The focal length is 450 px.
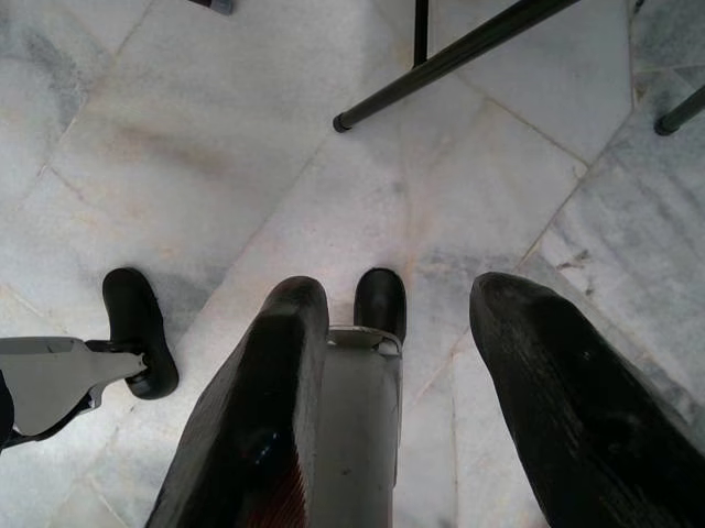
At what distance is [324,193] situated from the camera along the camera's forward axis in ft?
2.083

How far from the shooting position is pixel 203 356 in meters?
0.659

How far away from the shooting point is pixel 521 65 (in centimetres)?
61.2

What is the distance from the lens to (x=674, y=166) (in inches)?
23.85

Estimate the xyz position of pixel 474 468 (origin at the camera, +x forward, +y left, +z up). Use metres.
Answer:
(0.639, -0.174, -0.297)

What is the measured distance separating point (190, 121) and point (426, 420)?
554 mm

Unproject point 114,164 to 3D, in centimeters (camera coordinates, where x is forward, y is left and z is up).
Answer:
(65.7, 35.6, 14.5)

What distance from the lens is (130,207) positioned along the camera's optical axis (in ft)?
2.158

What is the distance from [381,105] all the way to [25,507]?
80.0 cm

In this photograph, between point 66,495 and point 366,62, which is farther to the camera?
point 66,495

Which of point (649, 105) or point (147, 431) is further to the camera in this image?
point (147, 431)

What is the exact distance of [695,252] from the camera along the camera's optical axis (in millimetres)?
610

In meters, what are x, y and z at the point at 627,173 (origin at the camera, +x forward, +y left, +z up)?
(0.611, -0.379, 0.123)

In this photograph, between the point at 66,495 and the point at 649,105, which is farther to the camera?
the point at 66,495

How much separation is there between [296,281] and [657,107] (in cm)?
69.4

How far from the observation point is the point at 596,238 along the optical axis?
618mm

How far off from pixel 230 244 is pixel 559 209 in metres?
0.469

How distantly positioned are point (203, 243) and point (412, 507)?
0.494 metres

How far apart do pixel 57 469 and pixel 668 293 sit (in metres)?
0.939

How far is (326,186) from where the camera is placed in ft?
2.081

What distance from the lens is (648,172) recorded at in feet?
1.999
